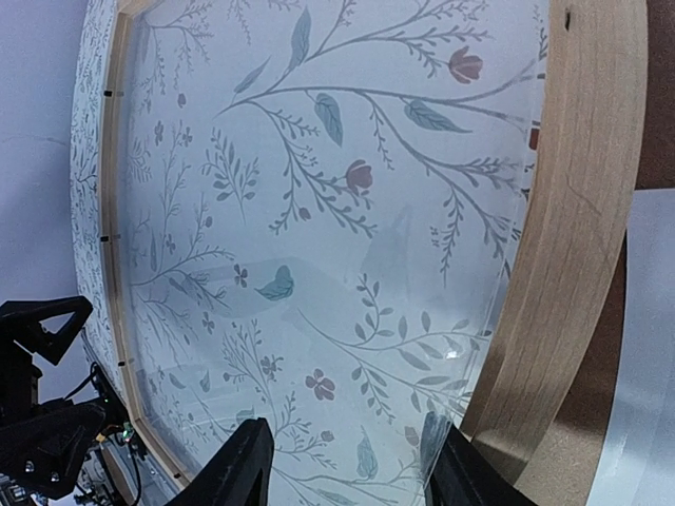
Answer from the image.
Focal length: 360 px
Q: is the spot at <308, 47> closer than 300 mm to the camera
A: Yes
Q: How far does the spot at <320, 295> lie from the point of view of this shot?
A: 14.6 cm
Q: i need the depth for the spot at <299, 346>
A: 16.0 cm
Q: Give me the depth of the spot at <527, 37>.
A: 8.1 cm
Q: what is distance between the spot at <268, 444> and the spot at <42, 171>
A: 63.7 cm
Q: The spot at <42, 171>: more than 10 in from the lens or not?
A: Yes
